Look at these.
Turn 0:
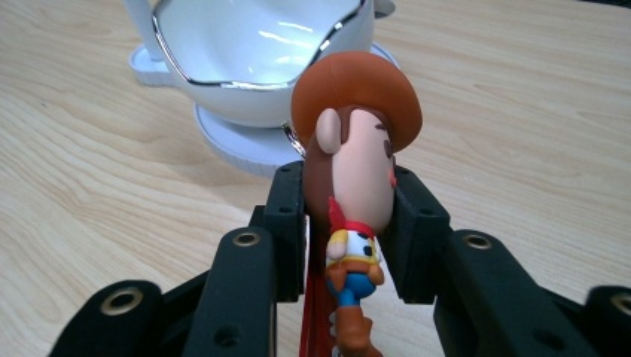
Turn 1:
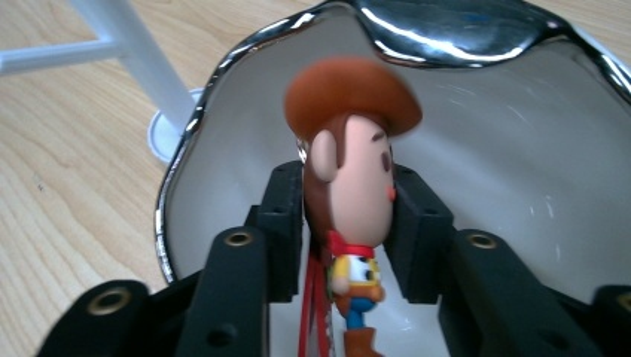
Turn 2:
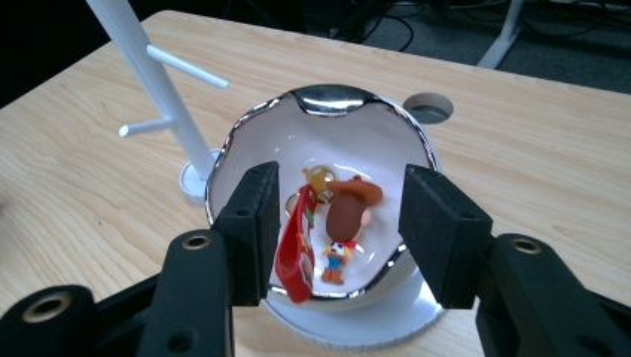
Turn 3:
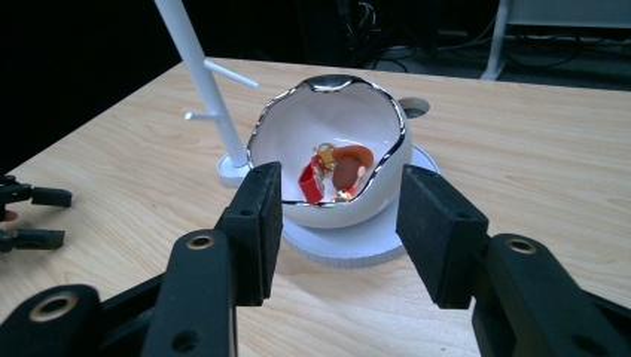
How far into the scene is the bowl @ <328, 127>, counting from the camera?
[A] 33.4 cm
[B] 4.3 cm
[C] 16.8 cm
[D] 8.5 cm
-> [A]
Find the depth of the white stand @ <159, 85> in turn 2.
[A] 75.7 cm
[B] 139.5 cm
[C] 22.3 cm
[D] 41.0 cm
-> [C]
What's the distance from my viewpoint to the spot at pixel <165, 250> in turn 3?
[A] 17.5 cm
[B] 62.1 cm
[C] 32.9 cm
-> [C]
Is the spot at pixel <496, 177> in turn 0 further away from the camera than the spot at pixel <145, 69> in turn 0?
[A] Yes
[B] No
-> [B]
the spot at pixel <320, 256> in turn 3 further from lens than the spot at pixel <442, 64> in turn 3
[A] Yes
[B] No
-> [B]
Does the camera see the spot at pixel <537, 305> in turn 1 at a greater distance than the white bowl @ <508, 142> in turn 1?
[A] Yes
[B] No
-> [B]
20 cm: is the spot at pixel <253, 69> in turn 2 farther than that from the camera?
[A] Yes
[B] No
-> [A]
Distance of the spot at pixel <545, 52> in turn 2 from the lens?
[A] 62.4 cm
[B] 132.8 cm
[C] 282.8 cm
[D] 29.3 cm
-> [B]
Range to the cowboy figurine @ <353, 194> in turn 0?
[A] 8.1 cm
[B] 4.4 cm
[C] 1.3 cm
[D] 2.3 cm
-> [A]
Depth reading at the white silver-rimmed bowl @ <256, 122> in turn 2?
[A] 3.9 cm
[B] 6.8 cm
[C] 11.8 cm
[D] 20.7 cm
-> [D]
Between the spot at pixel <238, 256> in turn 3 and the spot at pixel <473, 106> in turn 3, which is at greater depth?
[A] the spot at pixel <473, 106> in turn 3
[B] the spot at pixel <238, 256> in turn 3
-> [A]
